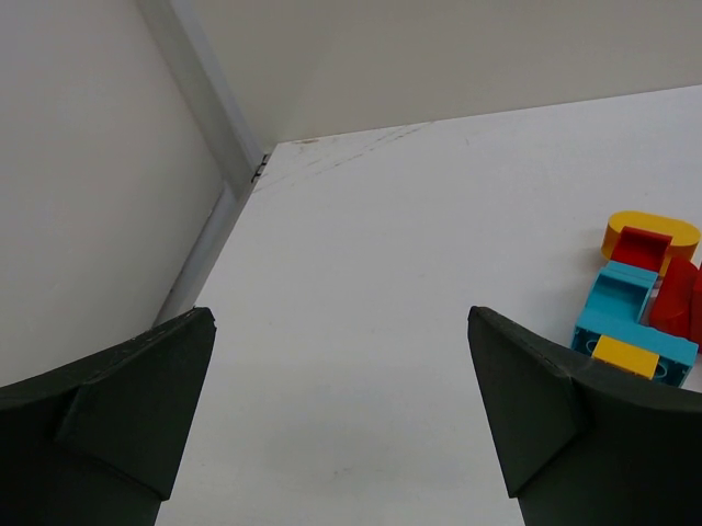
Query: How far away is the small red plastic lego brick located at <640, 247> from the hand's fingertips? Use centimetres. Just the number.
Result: 27.1
